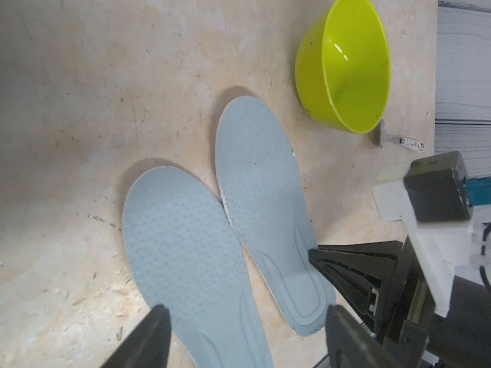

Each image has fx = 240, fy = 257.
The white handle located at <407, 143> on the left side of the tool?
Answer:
No
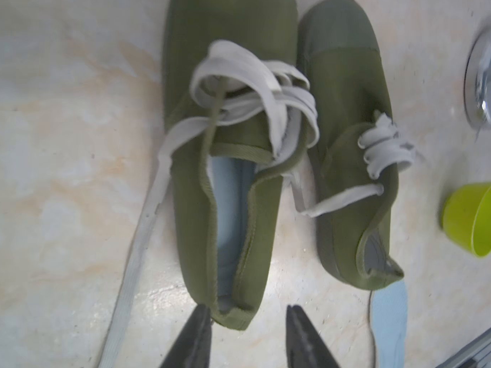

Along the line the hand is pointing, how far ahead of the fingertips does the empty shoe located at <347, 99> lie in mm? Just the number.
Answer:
146
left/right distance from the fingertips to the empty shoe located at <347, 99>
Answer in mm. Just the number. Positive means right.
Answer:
92
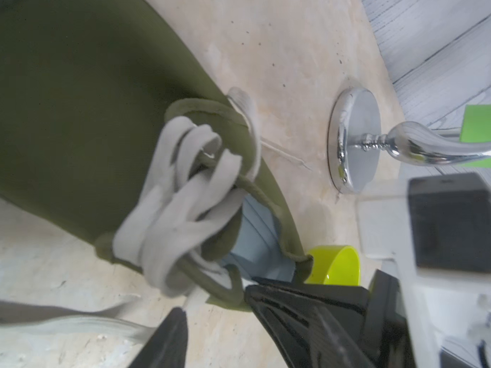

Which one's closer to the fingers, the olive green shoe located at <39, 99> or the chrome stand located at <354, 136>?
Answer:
olive green shoe
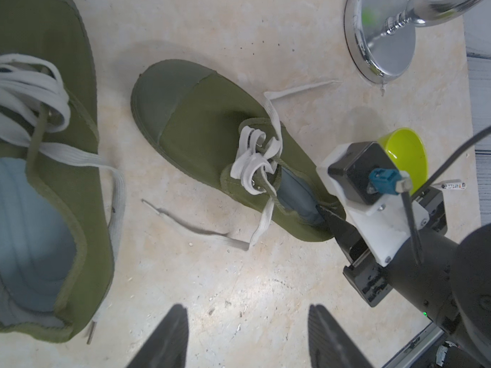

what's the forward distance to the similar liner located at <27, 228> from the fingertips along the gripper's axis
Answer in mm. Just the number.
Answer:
80
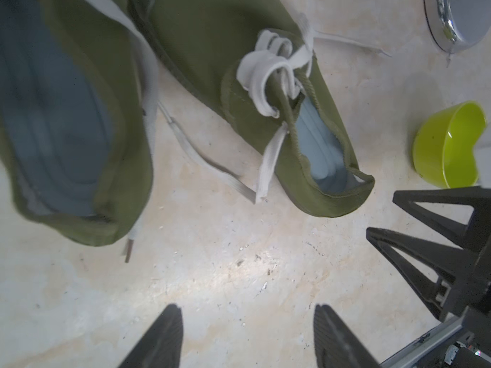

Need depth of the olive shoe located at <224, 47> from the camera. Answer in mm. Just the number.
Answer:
163
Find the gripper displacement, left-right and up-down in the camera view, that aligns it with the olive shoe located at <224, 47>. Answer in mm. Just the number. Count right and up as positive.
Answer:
(-10, 86)
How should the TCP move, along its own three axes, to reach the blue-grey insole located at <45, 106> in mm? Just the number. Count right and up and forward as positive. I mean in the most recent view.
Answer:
(-116, 57, 84)
